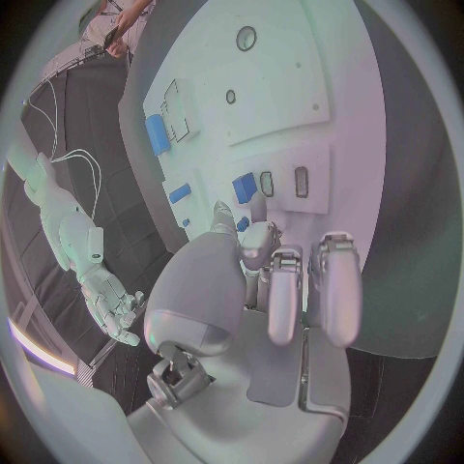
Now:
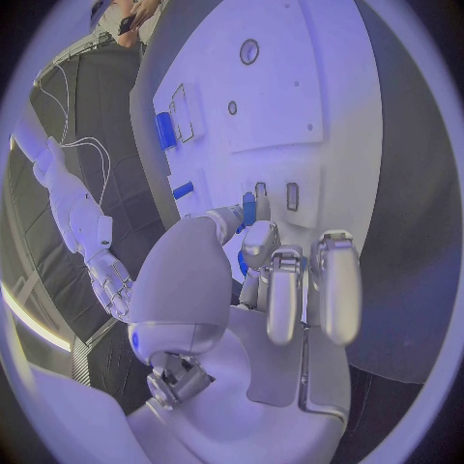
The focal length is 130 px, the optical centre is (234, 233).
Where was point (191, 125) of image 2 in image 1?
[186, 121]
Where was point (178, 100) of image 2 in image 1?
[170, 98]
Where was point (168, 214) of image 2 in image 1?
[164, 223]
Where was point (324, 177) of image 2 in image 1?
[332, 158]
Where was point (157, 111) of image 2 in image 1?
[147, 115]
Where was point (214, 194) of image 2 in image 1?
[213, 193]
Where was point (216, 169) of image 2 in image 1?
[214, 166]
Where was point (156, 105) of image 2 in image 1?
[146, 109]
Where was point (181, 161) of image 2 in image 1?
[175, 164]
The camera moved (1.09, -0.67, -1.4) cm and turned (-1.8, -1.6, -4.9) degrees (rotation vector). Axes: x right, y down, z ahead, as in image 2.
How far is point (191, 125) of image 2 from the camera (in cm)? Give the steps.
In image 1: (186, 121)
Lens distortion: too large to triangulate
Estimated depth ≈ 15.3 cm
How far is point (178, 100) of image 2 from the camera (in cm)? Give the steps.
In image 1: (170, 98)
Lens distortion: too large to triangulate
Estimated depth ≈ 14.8 cm
